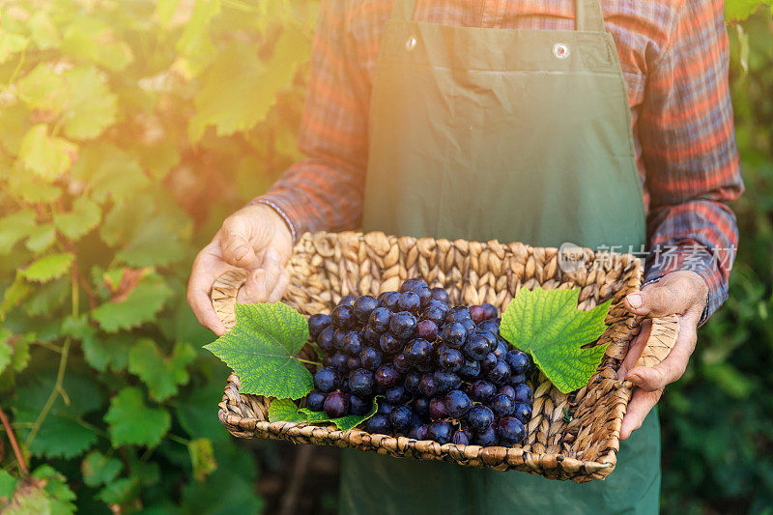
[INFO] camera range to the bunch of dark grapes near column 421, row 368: 74.7 centimeters
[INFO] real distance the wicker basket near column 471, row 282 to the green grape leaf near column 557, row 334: 11.0 centimeters
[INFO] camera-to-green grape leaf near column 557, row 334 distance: 78.4 centimeters
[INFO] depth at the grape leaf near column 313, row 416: 73.9 centimeters
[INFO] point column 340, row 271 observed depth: 88.0 centimeters
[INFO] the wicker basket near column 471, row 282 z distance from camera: 85.0 centimeters
